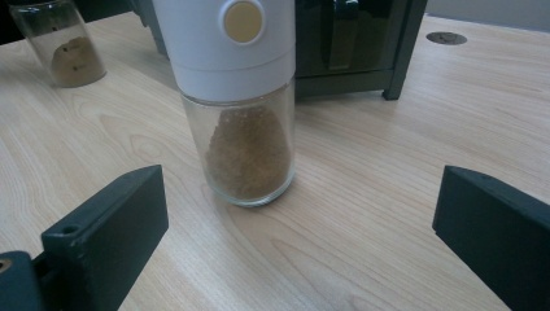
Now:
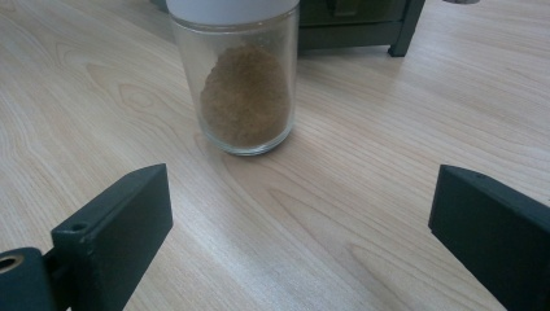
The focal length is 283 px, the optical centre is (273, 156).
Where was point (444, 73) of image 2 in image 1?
[436, 115]
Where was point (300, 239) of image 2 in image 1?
[303, 291]
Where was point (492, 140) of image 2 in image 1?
hidden
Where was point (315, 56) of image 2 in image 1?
[314, 101]
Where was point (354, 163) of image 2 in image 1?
[353, 211]
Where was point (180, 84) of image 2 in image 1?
[187, 134]
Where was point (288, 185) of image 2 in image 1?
[290, 235]
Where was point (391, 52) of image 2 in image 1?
[385, 96]
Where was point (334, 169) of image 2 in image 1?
[333, 217]
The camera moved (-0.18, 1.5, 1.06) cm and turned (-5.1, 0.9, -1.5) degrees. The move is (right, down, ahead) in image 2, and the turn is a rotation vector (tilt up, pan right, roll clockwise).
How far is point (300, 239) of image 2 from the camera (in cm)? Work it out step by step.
Same point in image 1: (303, 291)
Lens distortion: small
Corrected for the turn = (303, 291) rotated by (5.1, -0.9, 1.5) degrees = (294, 262)
Shift in y = 262 - 239 = 23 px
Pixels from centre = 262 - 156 = 106 px
Depth = (focal length * move down - pixels from centre * move ahead) / shift = (283 * 1.5 - 106 * 1.06) / 23 = (424.5 - 112.36) / 23 = 312.14 / 23 = 13.6 cm
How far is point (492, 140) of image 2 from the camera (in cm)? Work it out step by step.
Same point in image 1: hidden, so can't triangulate
Estimated depth: about 17.0 cm
